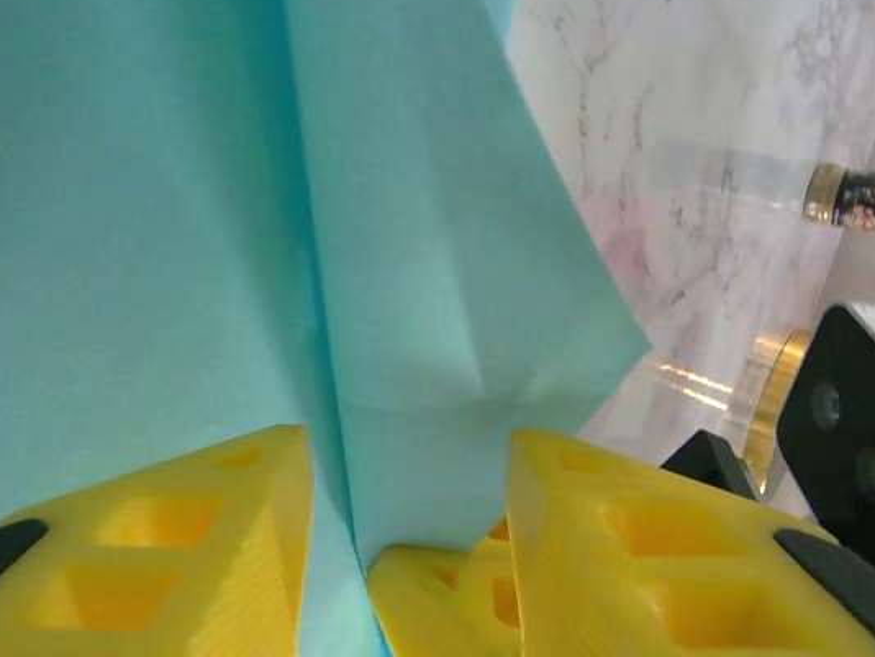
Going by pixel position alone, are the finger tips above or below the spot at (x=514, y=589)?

In the photo, the finger tips are above the spot at (x=514, y=589).

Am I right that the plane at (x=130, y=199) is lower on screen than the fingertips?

No.

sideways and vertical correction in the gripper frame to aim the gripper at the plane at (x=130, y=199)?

The gripper should go 3.6 centimeters left and 3.9 centimeters up.

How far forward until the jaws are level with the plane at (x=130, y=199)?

Roughly 0.6 centimeters ahead of the tips.

